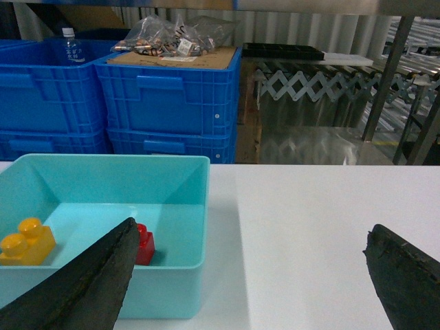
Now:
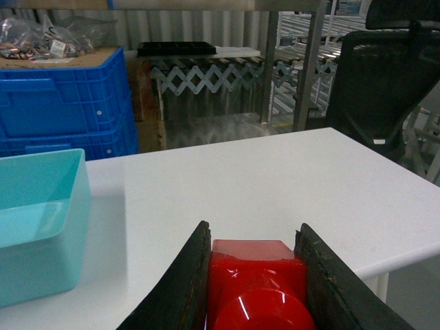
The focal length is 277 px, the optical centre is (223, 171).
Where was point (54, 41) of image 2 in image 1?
[183, 40]
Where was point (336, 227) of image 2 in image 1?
out of view
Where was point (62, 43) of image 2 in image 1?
[189, 42]
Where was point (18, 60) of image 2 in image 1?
[149, 56]
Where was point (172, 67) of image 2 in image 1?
[275, 71]
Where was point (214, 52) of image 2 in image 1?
[321, 58]
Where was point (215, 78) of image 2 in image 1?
[318, 86]
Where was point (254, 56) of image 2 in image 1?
[366, 66]
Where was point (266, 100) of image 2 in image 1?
[375, 118]
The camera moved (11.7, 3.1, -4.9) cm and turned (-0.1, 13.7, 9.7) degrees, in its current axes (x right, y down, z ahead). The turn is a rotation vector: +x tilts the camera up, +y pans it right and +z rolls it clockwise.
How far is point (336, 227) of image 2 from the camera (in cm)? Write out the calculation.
Match in image 1: out of view, so can't triangulate
Depth ≈ 49.8 cm
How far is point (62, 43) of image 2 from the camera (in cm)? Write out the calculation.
Match in image 1: (189, 42)
Lens distortion: small
Without the rotation = (189, 42) rotated by (0.1, -13.7, -9.7) degrees = (95, 46)
Disparity in x = 95 - 62 = 33 px
Pixels from centre = 95 - 223 = -128 px
Depth = (focal length × move right - pixels from centre × move ahead) / disparity = (277 × 11.7 - (-128) × (-4.9)) / 33 = (3240.9 - 627.2) / 33 = 2613.7 / 33 = 79.2 cm
